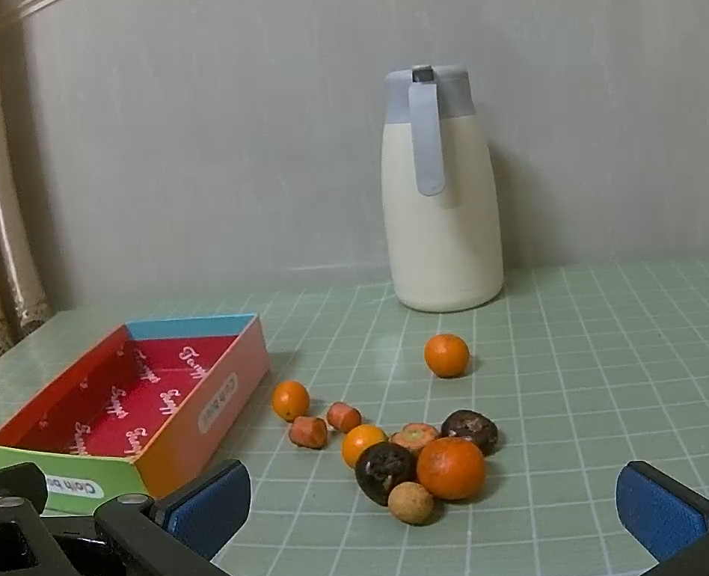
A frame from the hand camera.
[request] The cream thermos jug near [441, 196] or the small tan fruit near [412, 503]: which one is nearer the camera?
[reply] That's the small tan fruit.
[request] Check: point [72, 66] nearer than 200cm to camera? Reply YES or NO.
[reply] YES
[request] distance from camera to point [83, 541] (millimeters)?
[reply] 81mm from the camera.
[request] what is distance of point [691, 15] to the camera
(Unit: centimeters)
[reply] Its depth is about 56.6cm.
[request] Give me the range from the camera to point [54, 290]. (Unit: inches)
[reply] Roughly 36.3in.
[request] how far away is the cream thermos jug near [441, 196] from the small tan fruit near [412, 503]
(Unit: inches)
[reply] About 13.4in.
